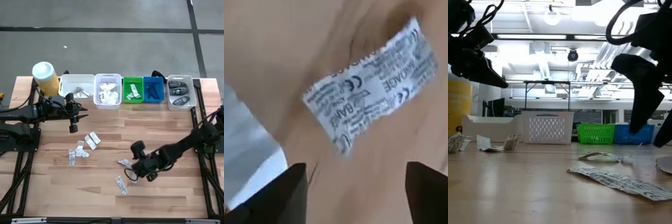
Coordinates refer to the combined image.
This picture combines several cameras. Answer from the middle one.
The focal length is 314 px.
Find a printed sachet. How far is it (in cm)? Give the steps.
Pixel: (373, 84)
Edge pixels: (359, 60), (395, 108)
Size in pixels = sqrt((395 - 359)**2 + (108 - 60)**2) = 60 px
Actual size ~ 2.7 cm
Distance = focal length * actual size / size in pixels = 314 * 2.7 / 60 = 14.1 cm
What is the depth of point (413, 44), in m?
0.14
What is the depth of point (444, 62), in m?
0.16
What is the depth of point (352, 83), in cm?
13.2
